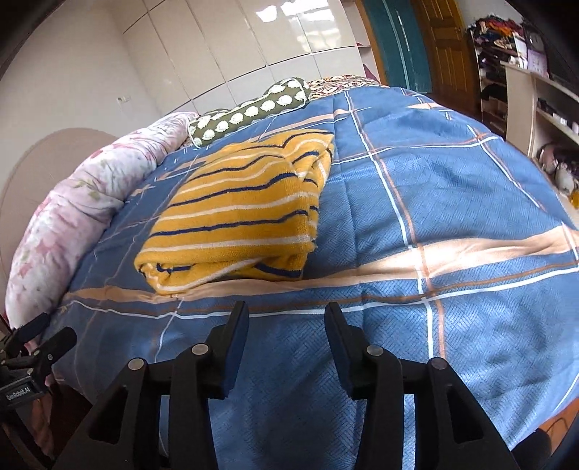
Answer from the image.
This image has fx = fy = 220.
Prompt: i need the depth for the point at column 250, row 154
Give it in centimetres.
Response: The depth is 23.7 cm.

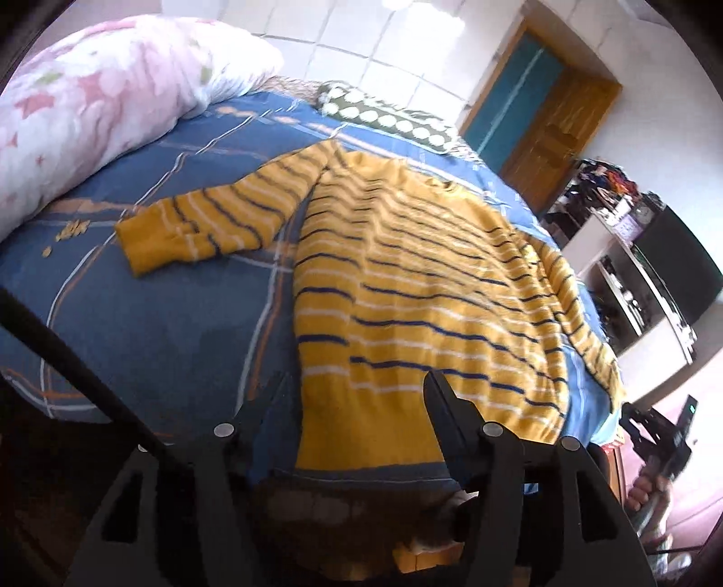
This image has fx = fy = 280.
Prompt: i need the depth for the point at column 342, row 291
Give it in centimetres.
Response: The depth is 21.3 cm.

